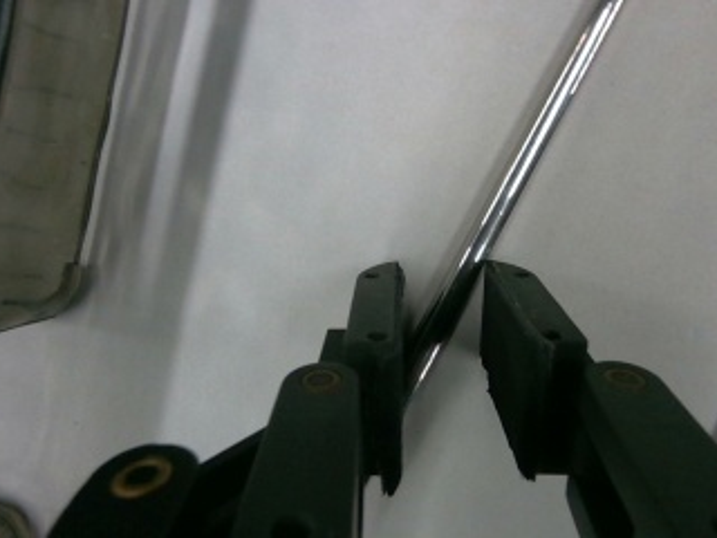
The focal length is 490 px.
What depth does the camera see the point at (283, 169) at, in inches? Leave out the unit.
4.3
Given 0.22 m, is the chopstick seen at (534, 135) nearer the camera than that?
Yes.
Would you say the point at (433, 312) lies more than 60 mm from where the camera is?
Yes.
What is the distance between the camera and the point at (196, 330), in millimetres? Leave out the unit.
114
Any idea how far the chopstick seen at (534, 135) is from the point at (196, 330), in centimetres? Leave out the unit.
8.7
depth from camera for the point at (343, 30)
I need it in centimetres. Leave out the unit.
10.5
